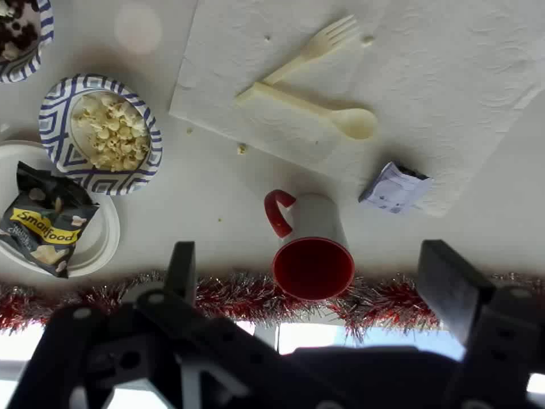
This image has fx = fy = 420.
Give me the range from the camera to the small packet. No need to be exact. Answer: Depth: 49cm.
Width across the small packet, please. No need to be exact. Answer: Approximately 6cm.
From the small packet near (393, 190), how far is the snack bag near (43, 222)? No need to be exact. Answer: They're about 45cm apart.
